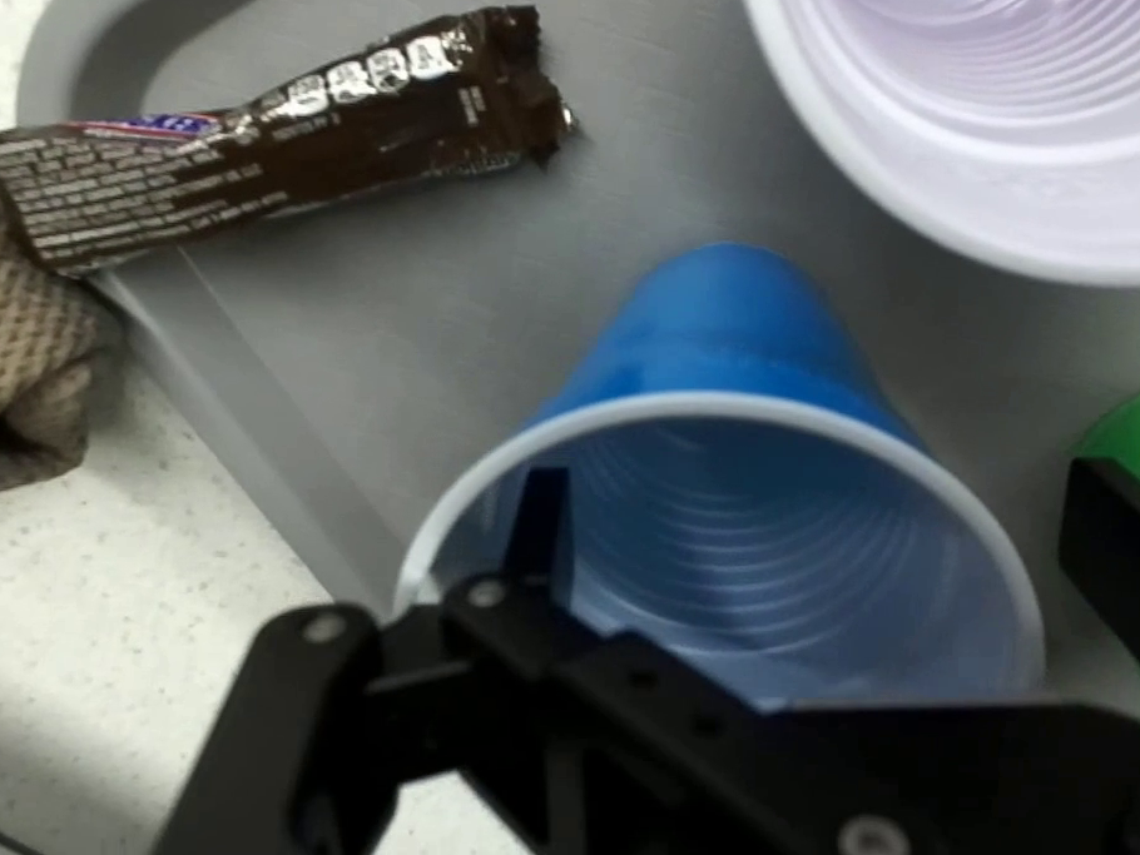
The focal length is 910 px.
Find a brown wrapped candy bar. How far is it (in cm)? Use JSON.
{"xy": [300, 130], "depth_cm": 18.9}
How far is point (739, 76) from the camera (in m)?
0.209
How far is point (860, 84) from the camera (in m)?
0.124
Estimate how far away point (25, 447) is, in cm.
22.2
